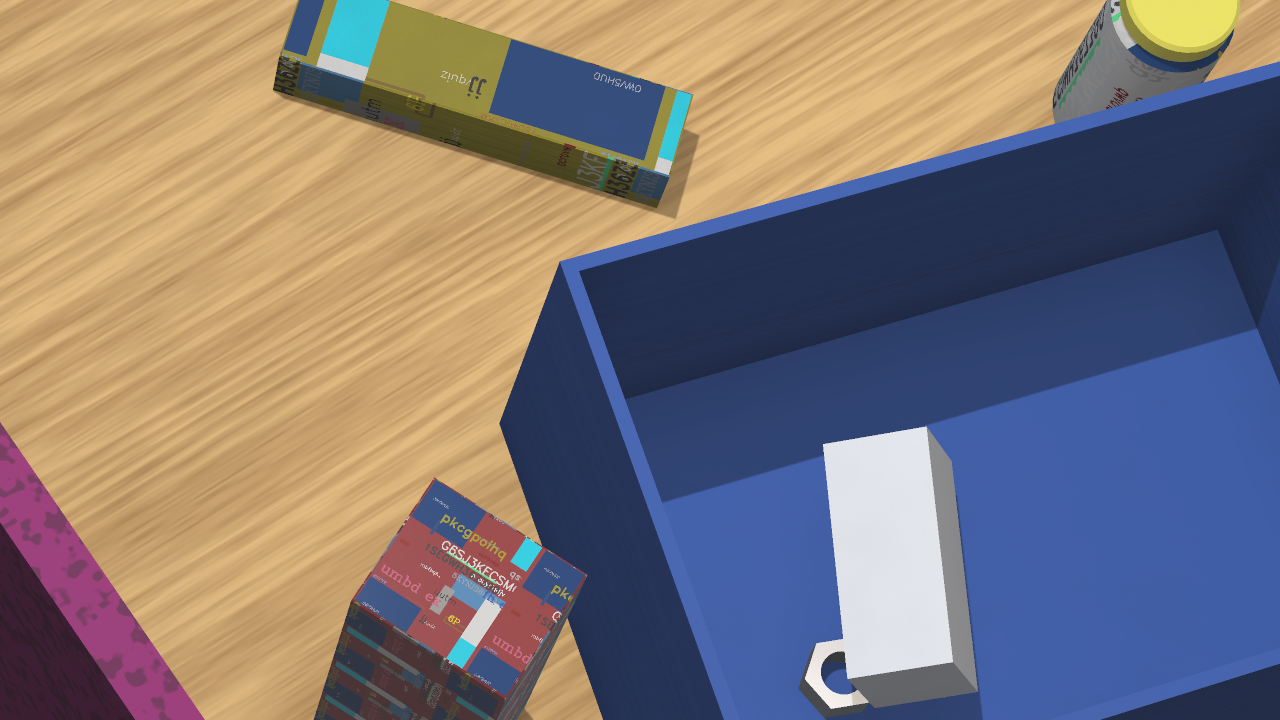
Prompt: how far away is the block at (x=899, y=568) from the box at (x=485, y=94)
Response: roughly 1.0 ft

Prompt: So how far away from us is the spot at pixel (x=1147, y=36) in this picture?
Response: roughly 7.1 ft

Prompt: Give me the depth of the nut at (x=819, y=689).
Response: roughly 7.1 ft

